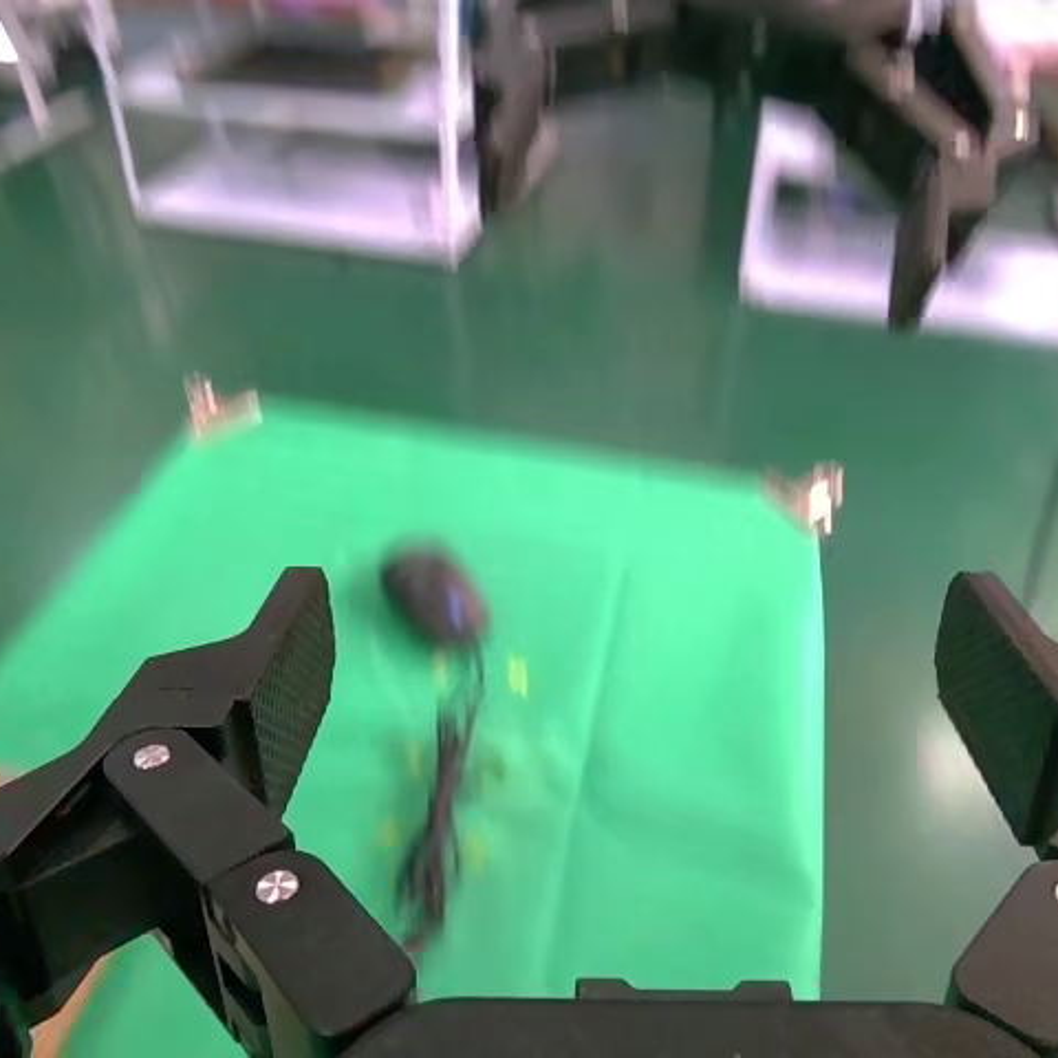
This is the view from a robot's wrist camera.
depth of the mouse
A rough figure will do. Answer: 65cm.
How wide is the mouse, for grasping purposes? A rough figure will do. Answer: 5cm.
